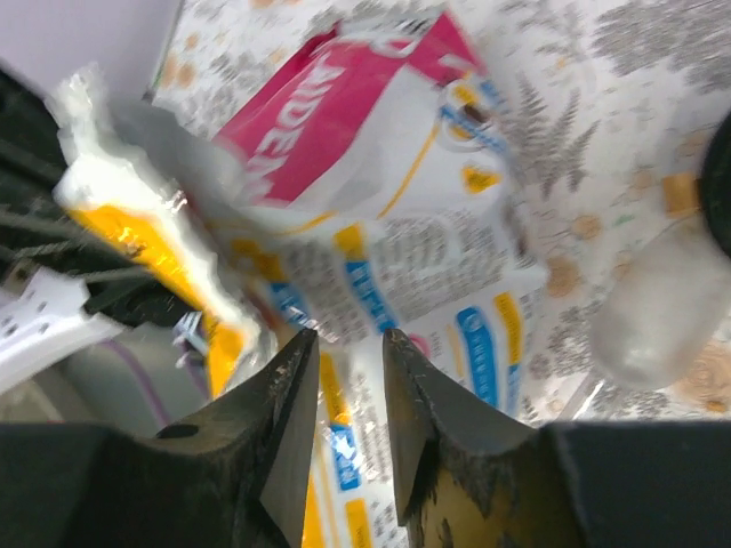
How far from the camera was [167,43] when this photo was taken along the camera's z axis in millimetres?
590

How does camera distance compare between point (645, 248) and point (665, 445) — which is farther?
point (645, 248)

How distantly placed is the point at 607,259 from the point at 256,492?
1.066ft

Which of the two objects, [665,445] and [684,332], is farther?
[684,332]

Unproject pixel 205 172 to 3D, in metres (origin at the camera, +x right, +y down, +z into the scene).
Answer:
(-0.044, -0.028, 0.134)

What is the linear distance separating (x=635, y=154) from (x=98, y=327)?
1.405ft

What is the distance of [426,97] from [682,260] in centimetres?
20.8

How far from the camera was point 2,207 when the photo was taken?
157 mm

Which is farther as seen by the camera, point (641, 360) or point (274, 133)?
point (641, 360)

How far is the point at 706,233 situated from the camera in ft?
0.996

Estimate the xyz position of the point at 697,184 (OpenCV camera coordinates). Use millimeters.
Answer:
(182, -49, 273)

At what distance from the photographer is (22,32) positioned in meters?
0.537

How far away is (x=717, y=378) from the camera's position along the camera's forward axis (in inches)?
11.84

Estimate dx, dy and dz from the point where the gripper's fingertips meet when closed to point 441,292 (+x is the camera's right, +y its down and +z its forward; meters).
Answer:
(0.035, -0.012, 0.048)

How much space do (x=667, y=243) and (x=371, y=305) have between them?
0.232 meters

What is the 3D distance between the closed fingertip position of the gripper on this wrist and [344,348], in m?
0.037

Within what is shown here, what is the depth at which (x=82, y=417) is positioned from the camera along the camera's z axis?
632mm

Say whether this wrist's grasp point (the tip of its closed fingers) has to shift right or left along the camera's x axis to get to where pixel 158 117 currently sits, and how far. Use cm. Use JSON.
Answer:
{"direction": "left", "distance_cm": 4.9}

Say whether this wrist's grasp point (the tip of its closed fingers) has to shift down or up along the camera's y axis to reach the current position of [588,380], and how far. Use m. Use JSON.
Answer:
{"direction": "down", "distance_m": 0.053}

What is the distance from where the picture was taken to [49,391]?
2.104 feet

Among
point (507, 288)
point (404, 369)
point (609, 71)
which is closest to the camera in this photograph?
point (404, 369)

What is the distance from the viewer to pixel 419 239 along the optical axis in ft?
0.599

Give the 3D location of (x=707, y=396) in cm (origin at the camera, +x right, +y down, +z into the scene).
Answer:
(20.9, 7.5, 30.3)

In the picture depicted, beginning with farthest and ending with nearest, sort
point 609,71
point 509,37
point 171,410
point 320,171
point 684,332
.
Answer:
point 171,410 → point 509,37 → point 609,71 → point 684,332 → point 320,171

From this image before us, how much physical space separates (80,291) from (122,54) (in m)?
0.386

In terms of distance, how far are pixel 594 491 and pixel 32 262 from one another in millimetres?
226

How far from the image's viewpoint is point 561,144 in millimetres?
349
